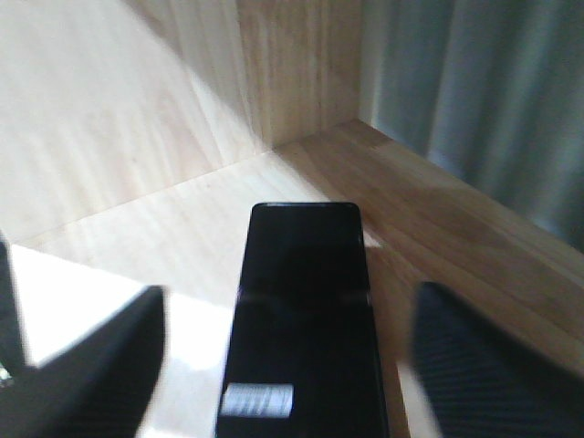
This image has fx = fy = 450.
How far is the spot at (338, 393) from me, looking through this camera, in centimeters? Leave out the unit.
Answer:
21.2
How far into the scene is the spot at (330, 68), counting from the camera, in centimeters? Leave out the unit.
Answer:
38.2
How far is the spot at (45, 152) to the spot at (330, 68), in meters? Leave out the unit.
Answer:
0.227
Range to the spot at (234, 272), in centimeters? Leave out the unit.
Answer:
28.5
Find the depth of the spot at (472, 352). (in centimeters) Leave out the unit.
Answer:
8.1
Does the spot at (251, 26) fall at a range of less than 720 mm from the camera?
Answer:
Yes
